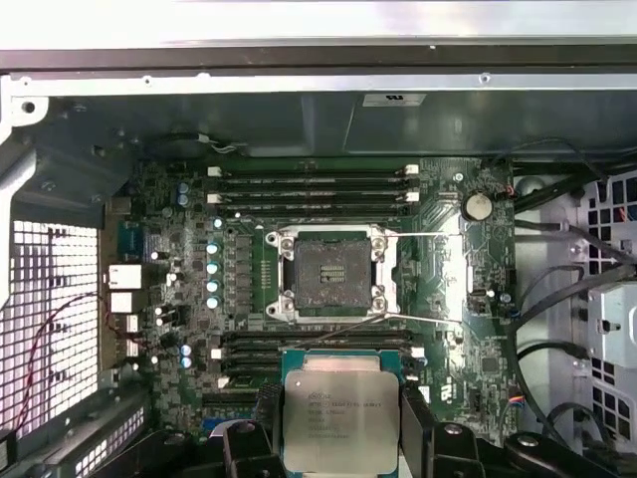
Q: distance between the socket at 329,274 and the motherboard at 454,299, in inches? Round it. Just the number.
4

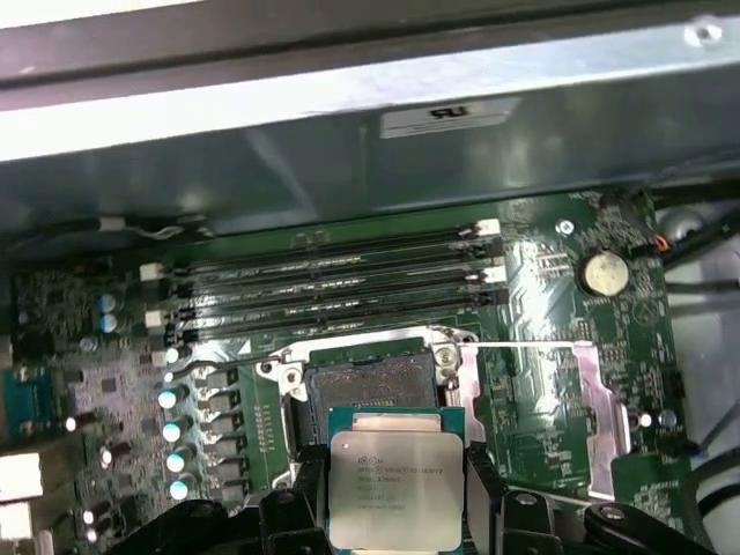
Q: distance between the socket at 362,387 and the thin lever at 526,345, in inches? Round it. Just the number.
3

